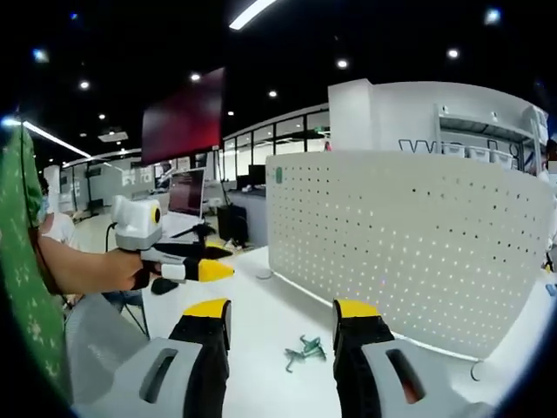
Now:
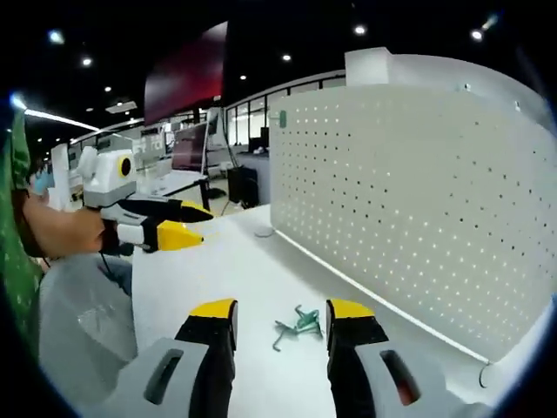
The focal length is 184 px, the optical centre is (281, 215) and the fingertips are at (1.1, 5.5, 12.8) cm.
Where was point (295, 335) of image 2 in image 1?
[303, 358]
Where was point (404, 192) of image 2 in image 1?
[392, 227]
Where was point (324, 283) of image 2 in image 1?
[322, 316]
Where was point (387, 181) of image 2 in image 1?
[375, 219]
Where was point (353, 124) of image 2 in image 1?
[343, 179]
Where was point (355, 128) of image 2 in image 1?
[345, 182]
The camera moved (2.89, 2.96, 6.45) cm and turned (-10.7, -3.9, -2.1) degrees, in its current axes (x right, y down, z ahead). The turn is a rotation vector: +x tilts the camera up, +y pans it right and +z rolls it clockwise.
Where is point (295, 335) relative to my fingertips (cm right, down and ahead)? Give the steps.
Same point in image 1: (303, 358)
Lens distortion: too large to triangulate
Depth ≈ 24.3 cm
Right of the camera ≈ 2.3 cm
Down from the camera ≈ 18.7 cm
Offset = (right, down, depth) - fingertips = (2.3, 18.7, 24.3) - (1.1, 5.5, 12.8) = (1.2, 13.2, 11.5) cm
Is that point where the fingertips would close? no
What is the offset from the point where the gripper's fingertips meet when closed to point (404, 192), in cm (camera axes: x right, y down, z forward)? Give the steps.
Same point in image 1: (392, 227)
Lens distortion: too large to triangulate
Depth ≈ 22.0 cm
Right of the camera ≈ 17.6 cm
Down from the camera ≈ -3.4 cm
Offset = (right, down, depth) - fingertips = (17.6, -3.4, 22.0) - (1.1, 5.5, 12.8) = (16.5, -8.9, 9.2) cm
Is that point where the fingertips would close? no
